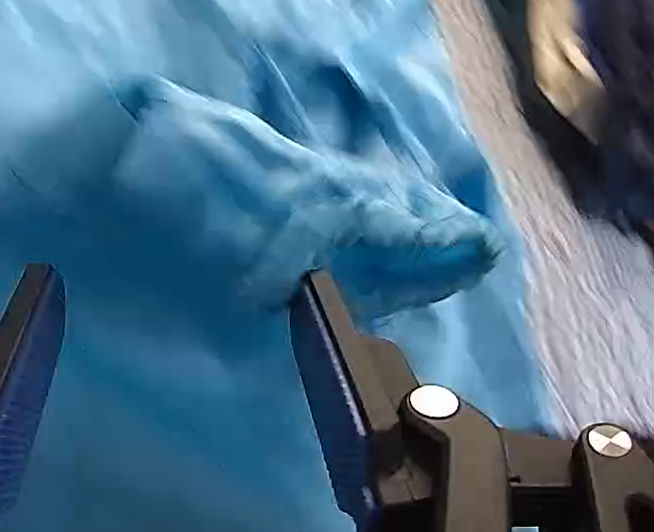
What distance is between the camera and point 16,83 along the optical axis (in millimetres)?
170

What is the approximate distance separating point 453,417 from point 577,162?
51.1 centimetres

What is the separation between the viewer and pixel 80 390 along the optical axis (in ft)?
0.511

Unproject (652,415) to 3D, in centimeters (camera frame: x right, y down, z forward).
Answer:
(30.6, 15.0, 50.9)

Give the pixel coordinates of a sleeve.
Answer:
[352,216]

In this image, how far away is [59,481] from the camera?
0.468 feet

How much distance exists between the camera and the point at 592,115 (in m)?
0.490

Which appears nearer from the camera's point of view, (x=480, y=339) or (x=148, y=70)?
(x=148, y=70)

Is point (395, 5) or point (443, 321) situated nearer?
point (443, 321)

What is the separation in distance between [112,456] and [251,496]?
4.8 cm

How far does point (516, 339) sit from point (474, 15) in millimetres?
344

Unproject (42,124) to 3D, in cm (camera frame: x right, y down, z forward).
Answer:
(-8.5, -4.1, 16.8)

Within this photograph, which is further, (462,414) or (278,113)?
(278,113)

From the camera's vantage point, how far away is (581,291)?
466mm

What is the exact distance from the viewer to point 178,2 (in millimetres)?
240

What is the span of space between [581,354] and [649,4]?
0.978 ft

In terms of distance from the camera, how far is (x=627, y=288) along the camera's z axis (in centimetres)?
56.0

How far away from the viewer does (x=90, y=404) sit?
157mm
